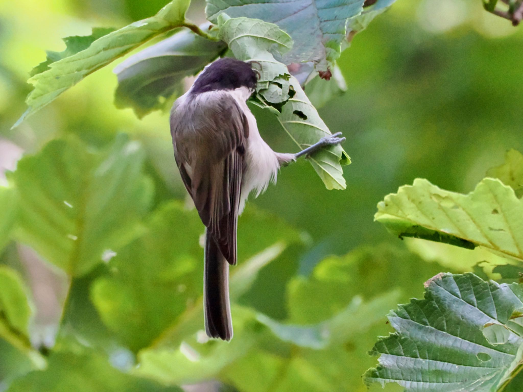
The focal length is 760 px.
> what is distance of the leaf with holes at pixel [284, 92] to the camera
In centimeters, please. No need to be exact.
26
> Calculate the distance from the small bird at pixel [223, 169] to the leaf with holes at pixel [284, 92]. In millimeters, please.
49
